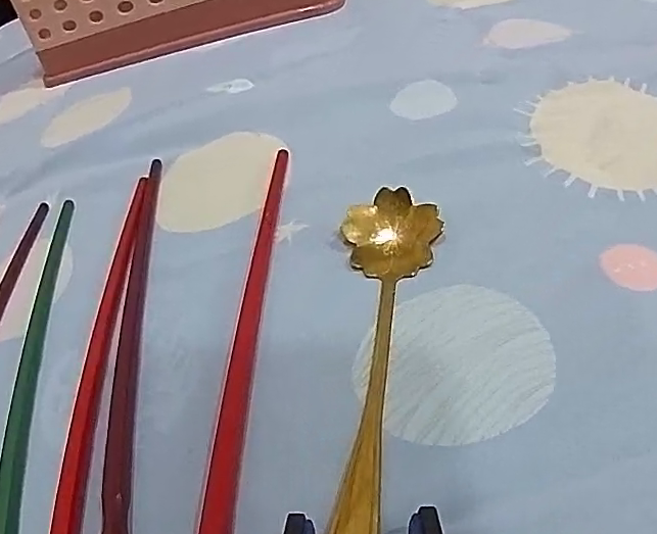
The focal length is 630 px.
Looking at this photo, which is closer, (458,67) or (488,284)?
(488,284)

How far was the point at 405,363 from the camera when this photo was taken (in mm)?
152

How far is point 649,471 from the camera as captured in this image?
0.384ft

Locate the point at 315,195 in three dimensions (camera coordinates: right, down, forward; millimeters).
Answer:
(-4, -23, 206)

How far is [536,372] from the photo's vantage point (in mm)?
142

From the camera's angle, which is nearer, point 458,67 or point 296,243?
point 296,243

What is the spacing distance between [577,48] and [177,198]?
175 millimetres

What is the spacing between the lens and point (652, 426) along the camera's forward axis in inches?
4.90

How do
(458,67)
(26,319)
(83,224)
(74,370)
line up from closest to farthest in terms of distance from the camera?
(74,370), (26,319), (83,224), (458,67)

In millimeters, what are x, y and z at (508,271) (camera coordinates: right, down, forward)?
(48, 0, 166)

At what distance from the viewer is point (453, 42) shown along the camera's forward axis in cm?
26.6

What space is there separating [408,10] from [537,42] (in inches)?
2.98

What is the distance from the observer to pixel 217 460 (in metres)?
0.142

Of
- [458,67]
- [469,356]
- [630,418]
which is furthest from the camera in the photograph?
[458,67]

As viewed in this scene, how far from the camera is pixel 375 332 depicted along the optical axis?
161 millimetres

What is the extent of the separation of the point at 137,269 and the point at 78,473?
7.1cm

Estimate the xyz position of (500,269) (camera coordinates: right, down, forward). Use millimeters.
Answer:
(46, 0, 167)

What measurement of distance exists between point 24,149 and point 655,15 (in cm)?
31.7

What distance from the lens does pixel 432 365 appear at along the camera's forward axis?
5.91 inches

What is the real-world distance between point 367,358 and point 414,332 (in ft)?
0.045

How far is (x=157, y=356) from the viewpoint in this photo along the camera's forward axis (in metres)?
0.172

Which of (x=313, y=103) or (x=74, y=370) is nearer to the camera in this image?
(x=74, y=370)

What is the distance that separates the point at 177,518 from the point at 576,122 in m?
0.179
